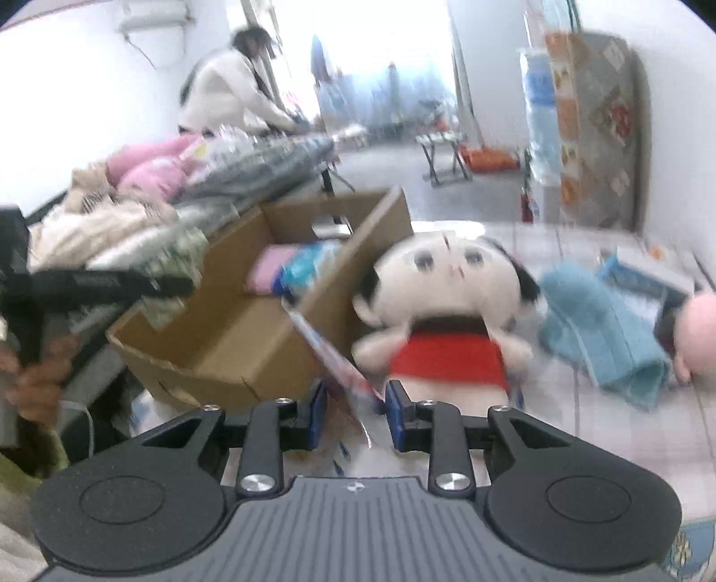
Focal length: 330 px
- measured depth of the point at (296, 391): 26 cm
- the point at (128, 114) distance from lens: 202 cm
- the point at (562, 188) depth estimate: 69 cm
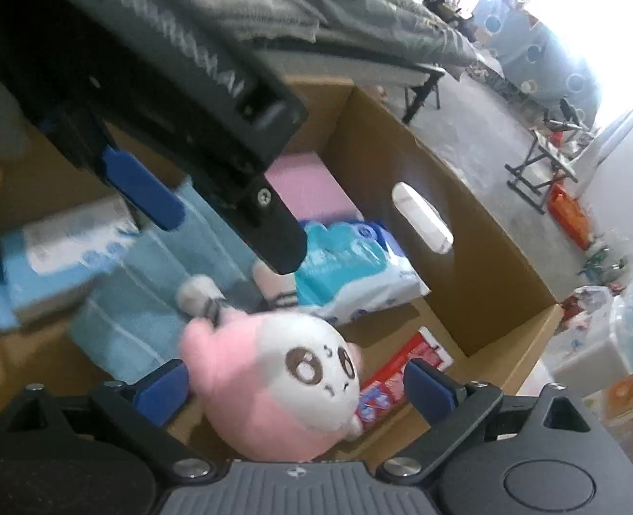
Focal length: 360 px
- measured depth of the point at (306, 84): 29 cm
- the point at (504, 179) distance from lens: 171 cm
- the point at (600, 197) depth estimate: 171 cm
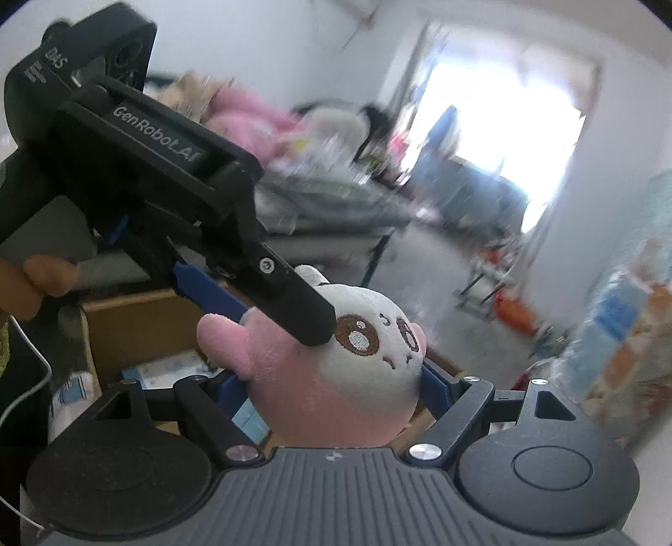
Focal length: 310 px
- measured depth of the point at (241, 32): 190 cm
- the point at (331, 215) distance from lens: 98 cm
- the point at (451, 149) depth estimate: 320 cm
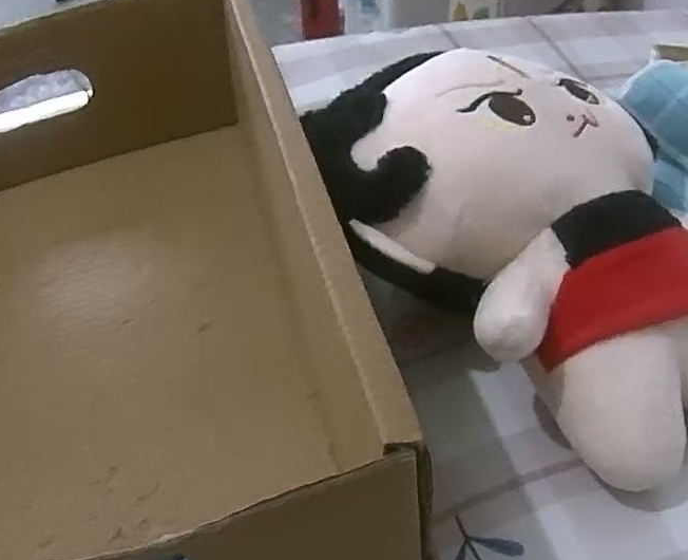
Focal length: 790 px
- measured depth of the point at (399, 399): 21 cm
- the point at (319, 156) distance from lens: 33 cm
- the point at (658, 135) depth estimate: 41 cm
